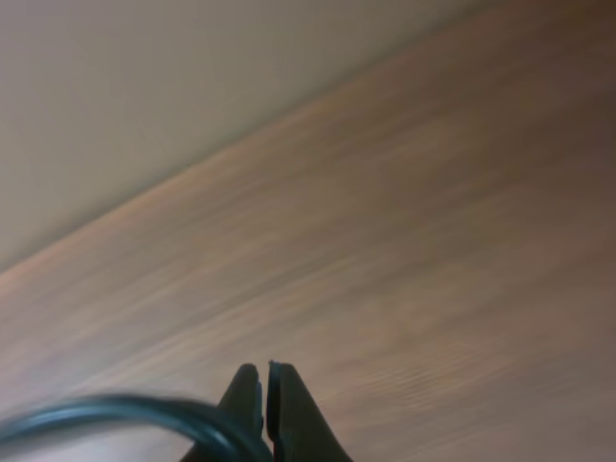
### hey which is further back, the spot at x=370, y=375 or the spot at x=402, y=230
spot at x=402, y=230

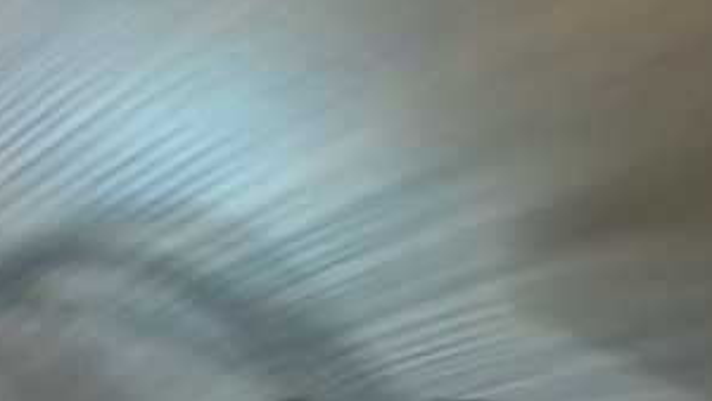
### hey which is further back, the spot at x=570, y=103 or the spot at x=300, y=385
spot at x=300, y=385

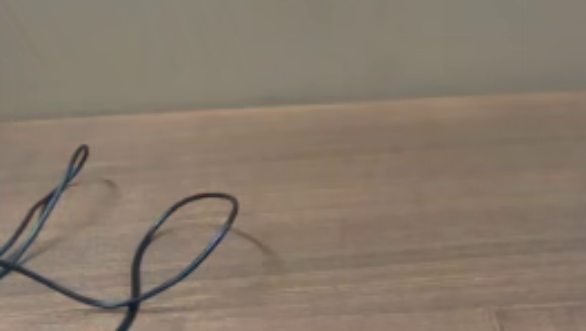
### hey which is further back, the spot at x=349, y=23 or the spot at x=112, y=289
spot at x=349, y=23

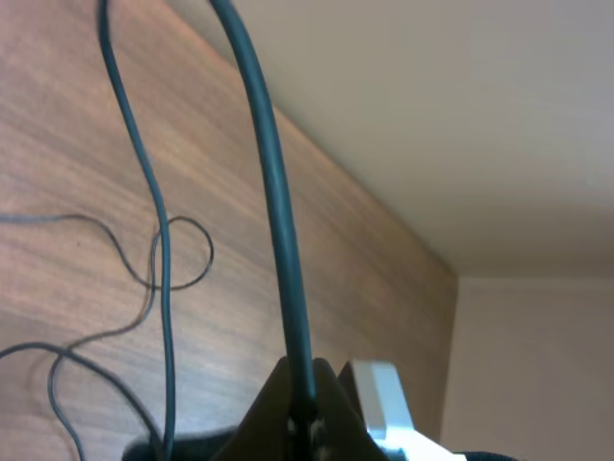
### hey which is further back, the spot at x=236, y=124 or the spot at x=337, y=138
spot at x=337, y=138

